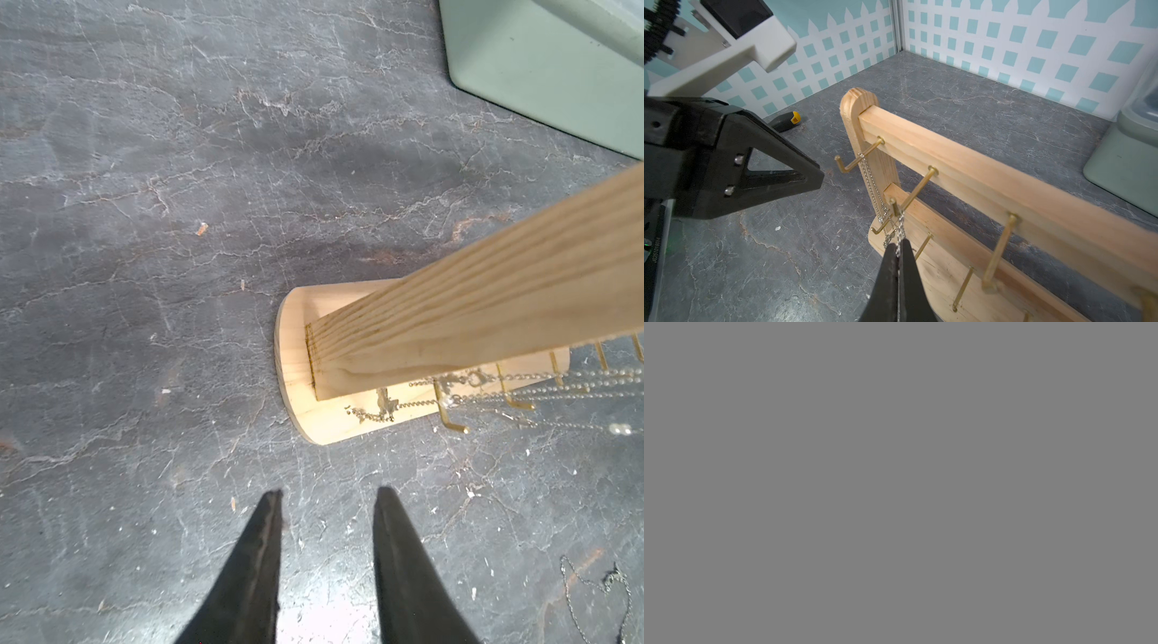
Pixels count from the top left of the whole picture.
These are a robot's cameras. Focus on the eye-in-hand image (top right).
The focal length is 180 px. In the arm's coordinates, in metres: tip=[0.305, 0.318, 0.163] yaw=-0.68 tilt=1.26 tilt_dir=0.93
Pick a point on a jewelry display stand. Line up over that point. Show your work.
Jewelry display stand: at (964, 173)
Where the gripper would land: (913, 308)
Error right in the image ≈ 0.036 m
Error up in the image ≈ 0.025 m
Image right, in the arm's axes = (cos(yaw), sin(yaw)) = (cos(-0.68), sin(-0.68)) = (0.778, -0.629)
Image up, in the arm's axes = (-sin(yaw), cos(yaw)) = (0.629, 0.778)
Move = error right × image right + error up × image up = 0.036 × (0.778, -0.629) + 0.025 × (0.629, 0.778) = (0.044, -0.003) m
Goal = tip + move = (0.305, 0.318) + (0.044, -0.003) = (0.349, 0.315) m
Length of the move = √(0.044² + (-0.003)²) = 0.044 m
Lined up before moving (within 0.02 m)? 0.044 ≥ 0.02, so no
